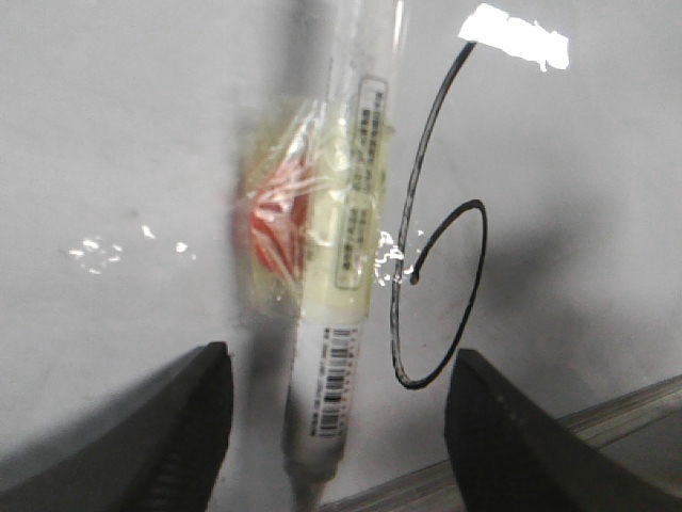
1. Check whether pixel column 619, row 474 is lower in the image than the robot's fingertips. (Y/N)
Y
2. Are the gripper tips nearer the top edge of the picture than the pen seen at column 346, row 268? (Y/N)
N
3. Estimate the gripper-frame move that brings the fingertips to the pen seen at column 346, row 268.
right 0.2 cm / up 2.5 cm / forward 0.7 cm
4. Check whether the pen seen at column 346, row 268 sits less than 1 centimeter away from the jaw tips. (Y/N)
N
